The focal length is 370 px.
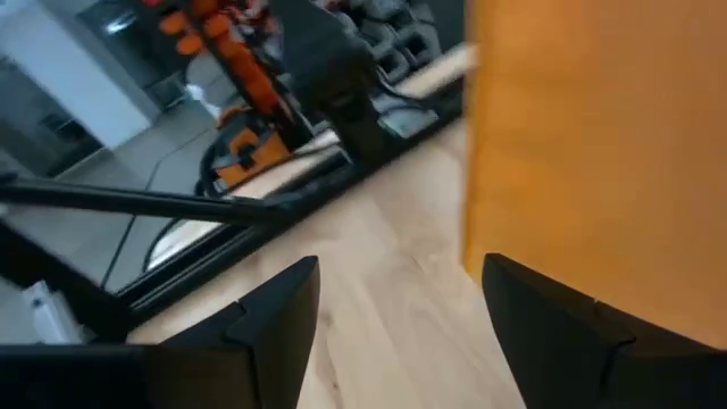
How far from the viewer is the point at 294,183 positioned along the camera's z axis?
464 mm

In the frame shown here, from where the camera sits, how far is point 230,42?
2.091 metres

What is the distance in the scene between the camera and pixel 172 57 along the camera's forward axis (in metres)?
2.198

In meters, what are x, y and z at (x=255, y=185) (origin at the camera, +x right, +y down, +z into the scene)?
(-0.167, -0.031, 0.556)

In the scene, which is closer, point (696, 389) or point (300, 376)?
point (696, 389)

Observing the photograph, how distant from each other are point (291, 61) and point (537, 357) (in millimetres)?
346

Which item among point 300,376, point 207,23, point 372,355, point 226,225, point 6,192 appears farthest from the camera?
point 207,23

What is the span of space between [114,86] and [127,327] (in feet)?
16.882

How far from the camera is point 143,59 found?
4.520 metres

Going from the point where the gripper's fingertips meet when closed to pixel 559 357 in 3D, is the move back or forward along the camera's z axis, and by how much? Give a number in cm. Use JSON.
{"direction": "back", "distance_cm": 3.8}

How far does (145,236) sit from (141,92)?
9.298ft

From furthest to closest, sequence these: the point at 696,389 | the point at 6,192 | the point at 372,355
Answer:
the point at 6,192, the point at 372,355, the point at 696,389

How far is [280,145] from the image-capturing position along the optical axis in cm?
209.4

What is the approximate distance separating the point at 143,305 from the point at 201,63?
7.080ft

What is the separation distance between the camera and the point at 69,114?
4.408 metres

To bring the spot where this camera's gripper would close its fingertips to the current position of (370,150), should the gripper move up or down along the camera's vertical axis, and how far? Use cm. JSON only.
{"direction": "up", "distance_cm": 8.3}

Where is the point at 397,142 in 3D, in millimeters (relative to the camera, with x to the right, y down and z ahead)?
(37, -75, 433)

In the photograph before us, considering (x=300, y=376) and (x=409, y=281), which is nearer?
(x=300, y=376)

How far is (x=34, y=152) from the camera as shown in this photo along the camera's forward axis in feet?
14.343

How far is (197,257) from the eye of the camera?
461mm

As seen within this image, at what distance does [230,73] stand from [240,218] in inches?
82.29

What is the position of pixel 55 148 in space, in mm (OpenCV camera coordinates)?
(-3802, -713, 4450)

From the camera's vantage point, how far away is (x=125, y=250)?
2671 mm

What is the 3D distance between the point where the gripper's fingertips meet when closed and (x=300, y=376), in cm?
4.1

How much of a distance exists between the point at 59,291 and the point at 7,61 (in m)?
5.418

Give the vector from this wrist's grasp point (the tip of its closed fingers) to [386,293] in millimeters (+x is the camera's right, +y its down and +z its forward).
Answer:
(7, 52, 187)

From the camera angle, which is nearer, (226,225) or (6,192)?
(6,192)
